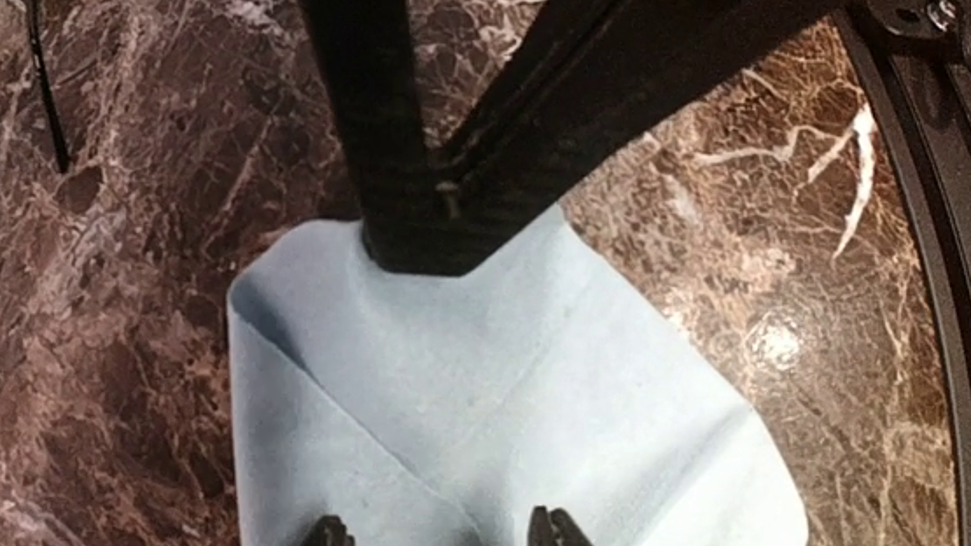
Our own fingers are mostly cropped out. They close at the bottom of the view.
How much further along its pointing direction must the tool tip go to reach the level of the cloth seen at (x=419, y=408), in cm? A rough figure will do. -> 2 centimetres
